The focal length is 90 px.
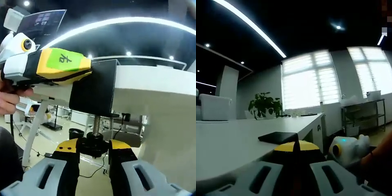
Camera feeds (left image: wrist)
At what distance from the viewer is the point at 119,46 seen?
99.85 inches

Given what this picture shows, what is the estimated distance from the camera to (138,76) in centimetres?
6.9

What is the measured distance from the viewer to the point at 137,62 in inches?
120.22

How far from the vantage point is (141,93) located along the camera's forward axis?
0.077 meters

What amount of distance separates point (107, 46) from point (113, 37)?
477mm

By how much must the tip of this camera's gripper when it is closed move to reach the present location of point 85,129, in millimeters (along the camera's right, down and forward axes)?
(-193, 413, 1096)

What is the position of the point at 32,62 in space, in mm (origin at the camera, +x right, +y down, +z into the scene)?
(-63, -34, 59)

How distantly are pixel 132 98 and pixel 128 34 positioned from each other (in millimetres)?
2791

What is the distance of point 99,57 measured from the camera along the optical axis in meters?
3.287

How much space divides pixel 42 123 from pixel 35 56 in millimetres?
2400

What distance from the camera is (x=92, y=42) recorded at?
2605 millimetres

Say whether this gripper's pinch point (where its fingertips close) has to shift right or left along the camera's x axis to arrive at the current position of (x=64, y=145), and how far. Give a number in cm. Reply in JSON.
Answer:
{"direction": "left", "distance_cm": 4.5}

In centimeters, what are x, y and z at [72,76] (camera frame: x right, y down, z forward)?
(-2.5, -2.2, 8.1)

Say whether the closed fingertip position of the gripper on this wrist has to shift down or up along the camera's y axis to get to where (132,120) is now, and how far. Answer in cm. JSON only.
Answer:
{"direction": "down", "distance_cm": 27.9}

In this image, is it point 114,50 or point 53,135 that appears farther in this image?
point 114,50

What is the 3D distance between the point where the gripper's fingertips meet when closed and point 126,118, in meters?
0.512

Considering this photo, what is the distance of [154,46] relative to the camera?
200.9 cm

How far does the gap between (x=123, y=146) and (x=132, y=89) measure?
0.202 feet

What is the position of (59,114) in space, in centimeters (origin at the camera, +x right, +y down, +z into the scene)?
(-167.7, 72.3, 344.3)

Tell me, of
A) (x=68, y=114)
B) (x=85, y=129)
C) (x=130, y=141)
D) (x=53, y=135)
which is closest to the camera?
(x=130, y=141)

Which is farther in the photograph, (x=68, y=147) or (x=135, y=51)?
(x=135, y=51)

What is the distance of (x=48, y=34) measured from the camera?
541 millimetres

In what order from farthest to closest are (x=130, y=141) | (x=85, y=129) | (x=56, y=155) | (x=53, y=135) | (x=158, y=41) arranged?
(x=158, y=41)
(x=53, y=135)
(x=85, y=129)
(x=130, y=141)
(x=56, y=155)

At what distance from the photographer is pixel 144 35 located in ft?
5.823

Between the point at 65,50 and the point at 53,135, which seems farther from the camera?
the point at 53,135

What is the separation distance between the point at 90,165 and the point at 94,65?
3.677 ft

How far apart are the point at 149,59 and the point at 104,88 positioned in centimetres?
354.5
